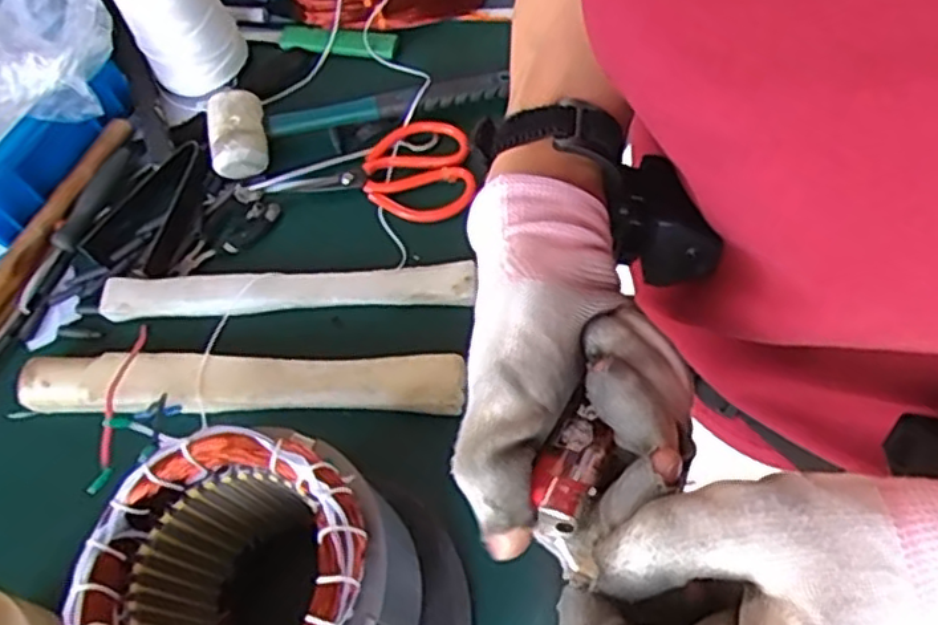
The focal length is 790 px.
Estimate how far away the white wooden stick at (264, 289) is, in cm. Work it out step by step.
Edge pixels: (99, 300), (476, 281)
True span ≈ 30.6 cm
Span in the image = √((476 - 99)² + (300 - 281)²) = 377 px
Depth = focal length × true span / span in the image = 790 × 30.6 / 377 = 64.1 cm
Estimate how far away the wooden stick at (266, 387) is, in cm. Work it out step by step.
Edge pixels: (18, 384), (463, 384)
True span ≈ 33.4 cm
Span in the image = 463 - 18 = 445 px
Depth = focal length × true span / span in the image = 790 × 33.4 / 445 = 59.3 cm
